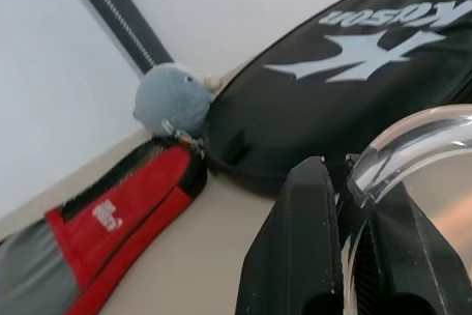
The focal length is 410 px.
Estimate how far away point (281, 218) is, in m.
0.07
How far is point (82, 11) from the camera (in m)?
0.59
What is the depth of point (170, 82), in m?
0.35
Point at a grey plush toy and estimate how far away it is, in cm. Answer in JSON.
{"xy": [173, 101], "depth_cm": 35.2}
